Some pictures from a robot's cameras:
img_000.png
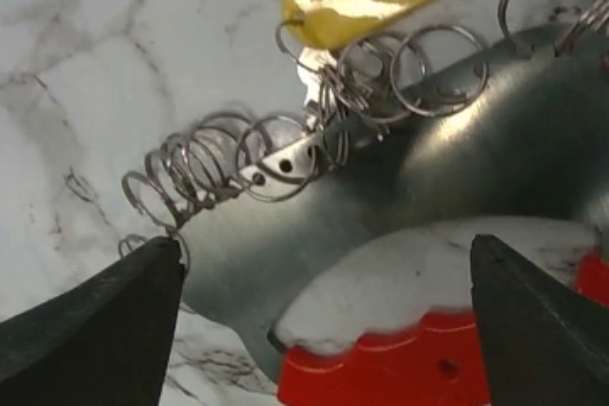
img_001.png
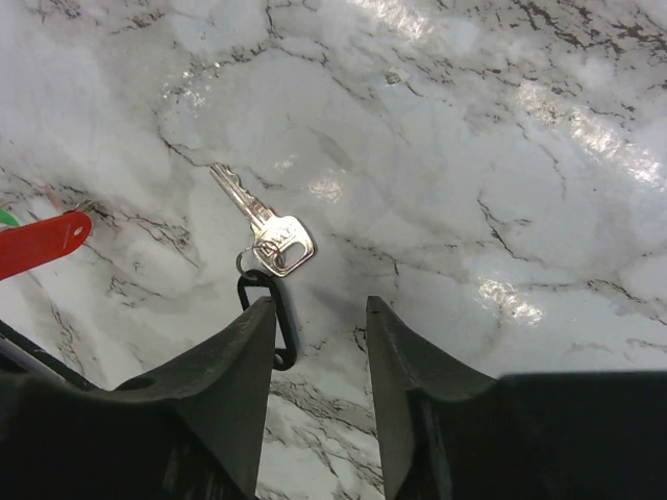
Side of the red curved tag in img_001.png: left.
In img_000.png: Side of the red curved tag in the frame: right.
